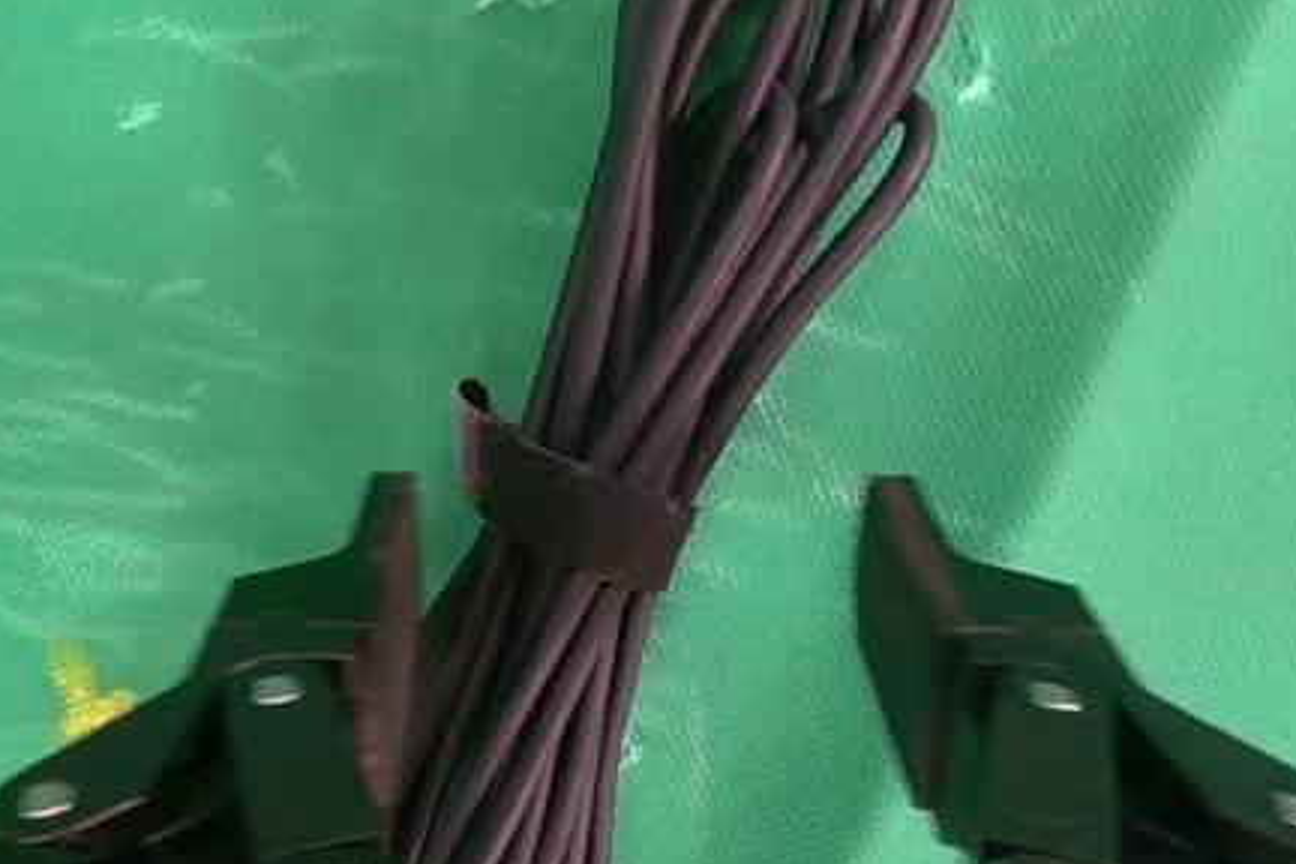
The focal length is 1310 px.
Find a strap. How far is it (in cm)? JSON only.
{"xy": [574, 505], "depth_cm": 15.1}
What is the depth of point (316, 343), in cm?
17.2
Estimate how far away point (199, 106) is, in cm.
16.6
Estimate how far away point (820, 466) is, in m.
0.177
